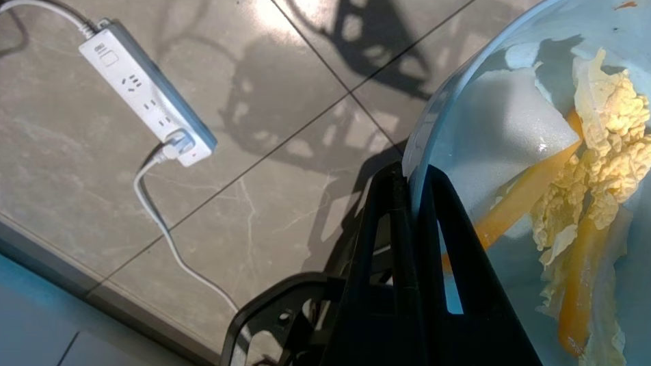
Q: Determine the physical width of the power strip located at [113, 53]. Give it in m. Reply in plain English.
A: Edge to edge, the power strip located at [113, 53] spans 0.064 meters.
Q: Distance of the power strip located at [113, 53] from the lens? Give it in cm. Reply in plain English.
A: The estimated depth of the power strip located at [113, 53] from the camera is 59.5 centimeters.
